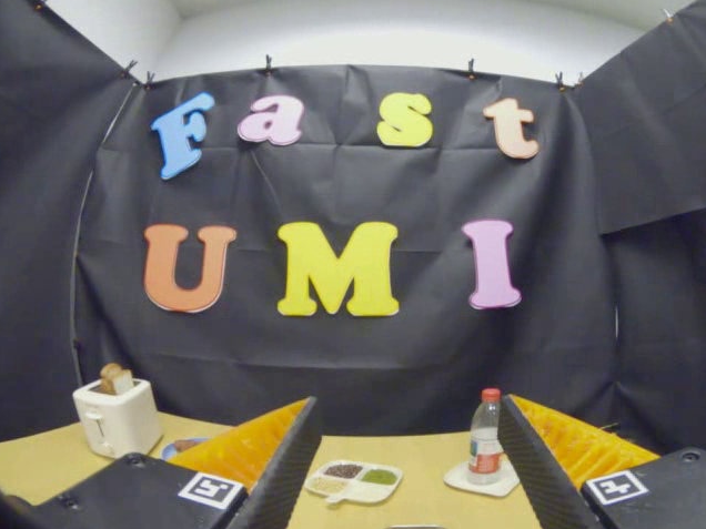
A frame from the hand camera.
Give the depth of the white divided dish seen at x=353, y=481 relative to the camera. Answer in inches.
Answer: 21.7
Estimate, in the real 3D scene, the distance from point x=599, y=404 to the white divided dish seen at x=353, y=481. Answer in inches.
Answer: 33.9
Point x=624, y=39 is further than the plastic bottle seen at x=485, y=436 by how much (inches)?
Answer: 49.3
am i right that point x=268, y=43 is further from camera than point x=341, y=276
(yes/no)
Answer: Yes.
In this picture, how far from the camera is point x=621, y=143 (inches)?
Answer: 36.2
